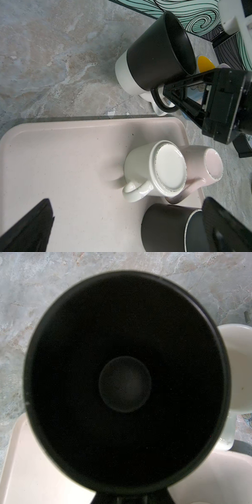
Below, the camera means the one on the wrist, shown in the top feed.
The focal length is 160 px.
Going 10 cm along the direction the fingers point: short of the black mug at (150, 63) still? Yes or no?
Yes.
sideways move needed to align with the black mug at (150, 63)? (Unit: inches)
1.4 in to the right.
